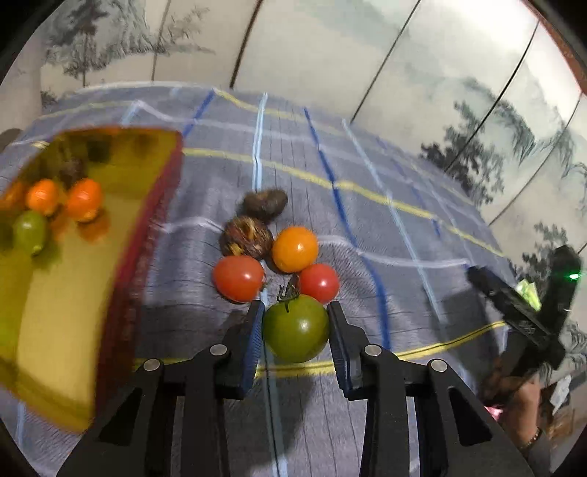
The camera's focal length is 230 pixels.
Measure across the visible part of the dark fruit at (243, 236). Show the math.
Actual span ≈ 3.9 cm
Edges: (222, 234), (272, 240)
Span in the image = √((272 - 222)² + (240 - 234)²) = 50 px
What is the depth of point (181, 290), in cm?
13.8
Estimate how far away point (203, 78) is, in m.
0.649
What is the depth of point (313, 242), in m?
0.171
